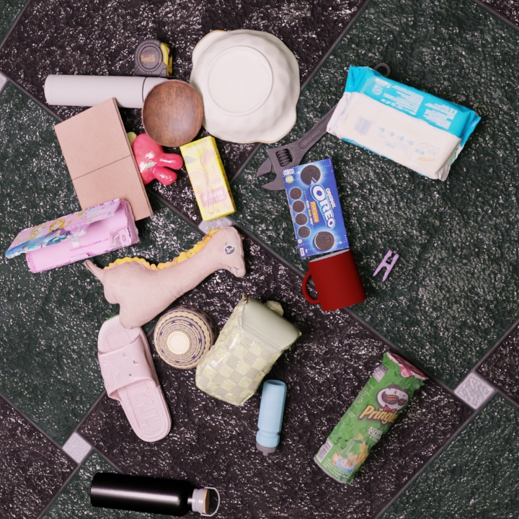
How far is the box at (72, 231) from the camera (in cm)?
115.1
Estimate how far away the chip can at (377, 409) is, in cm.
107.5
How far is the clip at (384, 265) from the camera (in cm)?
107.6
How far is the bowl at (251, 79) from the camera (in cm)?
108.9
